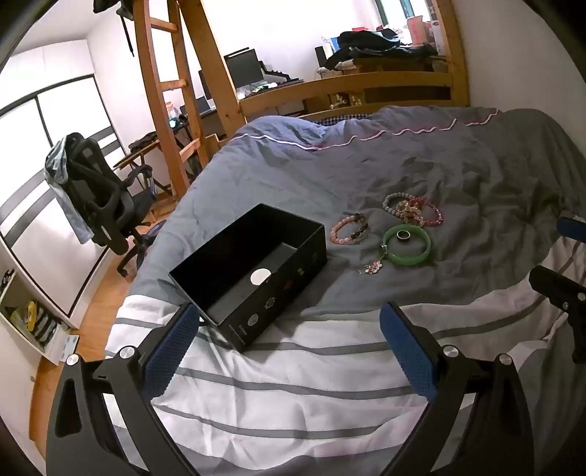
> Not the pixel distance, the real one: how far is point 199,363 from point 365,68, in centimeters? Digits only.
113.8
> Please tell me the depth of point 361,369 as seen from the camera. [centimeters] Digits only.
18.9
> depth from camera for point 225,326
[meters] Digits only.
0.198
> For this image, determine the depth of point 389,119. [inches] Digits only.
22.9
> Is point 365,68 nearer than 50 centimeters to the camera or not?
no
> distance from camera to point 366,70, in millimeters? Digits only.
748
